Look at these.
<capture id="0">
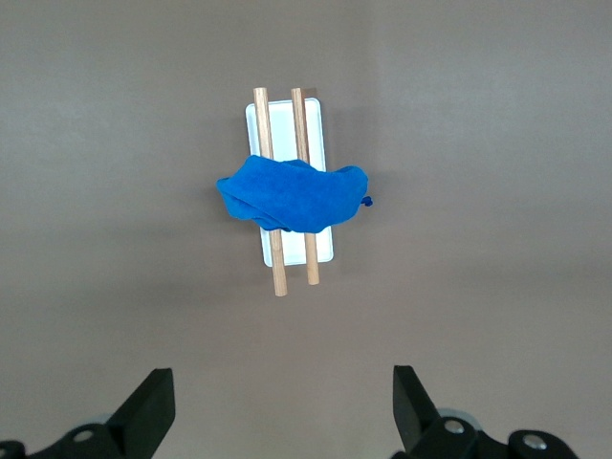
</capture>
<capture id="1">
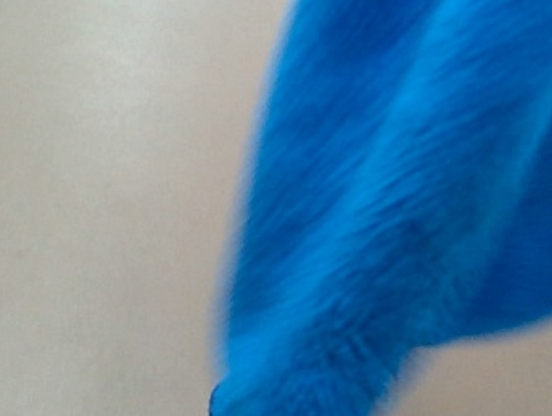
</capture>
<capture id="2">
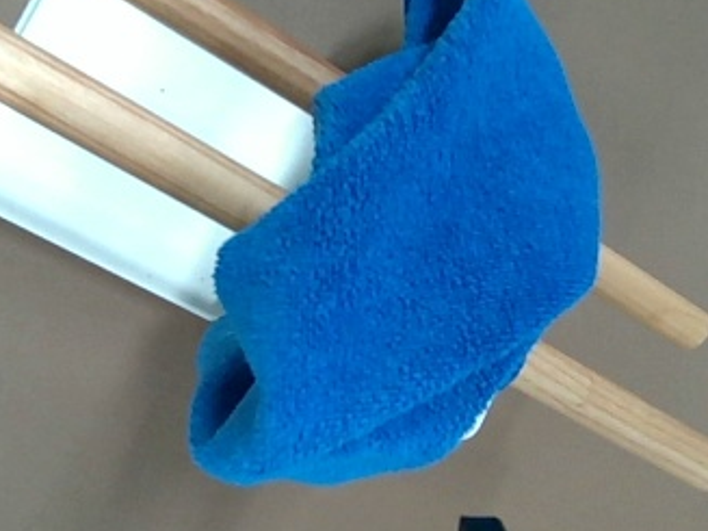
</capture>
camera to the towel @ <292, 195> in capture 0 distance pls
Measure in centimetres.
40.0 centimeters.
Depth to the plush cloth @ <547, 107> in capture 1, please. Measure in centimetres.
12.6 centimeters.
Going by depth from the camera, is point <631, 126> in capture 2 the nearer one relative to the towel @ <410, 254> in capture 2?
No.
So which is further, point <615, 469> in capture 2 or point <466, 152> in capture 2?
Point <615, 469> in capture 2.
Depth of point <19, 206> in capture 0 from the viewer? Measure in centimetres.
54.8 centimeters.
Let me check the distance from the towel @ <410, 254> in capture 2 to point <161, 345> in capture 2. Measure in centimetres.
16.7 centimeters.
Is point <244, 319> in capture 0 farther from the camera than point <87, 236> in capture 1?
Yes.
